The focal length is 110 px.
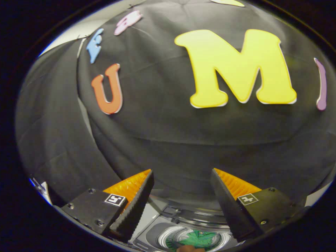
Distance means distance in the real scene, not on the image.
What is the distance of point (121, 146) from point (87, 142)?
1.036 feet

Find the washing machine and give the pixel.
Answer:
[166, 224]

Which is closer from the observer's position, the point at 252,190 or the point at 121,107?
the point at 252,190

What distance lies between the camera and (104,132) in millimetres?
719

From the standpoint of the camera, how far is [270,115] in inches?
9.94

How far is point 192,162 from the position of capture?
1.643 feet

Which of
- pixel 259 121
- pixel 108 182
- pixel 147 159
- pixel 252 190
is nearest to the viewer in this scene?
pixel 252 190

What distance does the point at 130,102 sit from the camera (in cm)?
50.5

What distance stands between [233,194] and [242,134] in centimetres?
33.2

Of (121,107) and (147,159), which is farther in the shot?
(147,159)

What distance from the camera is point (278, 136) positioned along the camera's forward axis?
25.9 centimetres

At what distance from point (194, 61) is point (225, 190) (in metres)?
0.378

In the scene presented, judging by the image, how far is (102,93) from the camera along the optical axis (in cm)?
57.8

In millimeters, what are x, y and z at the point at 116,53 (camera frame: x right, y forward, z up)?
(-294, 421, 432)

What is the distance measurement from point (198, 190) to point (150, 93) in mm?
700

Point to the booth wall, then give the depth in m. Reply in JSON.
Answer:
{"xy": [173, 140], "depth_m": 0.485}

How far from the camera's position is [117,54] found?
41.9 centimetres

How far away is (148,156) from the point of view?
631 mm

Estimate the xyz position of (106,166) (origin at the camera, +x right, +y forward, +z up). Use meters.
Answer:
(-0.547, 0.810, -0.391)
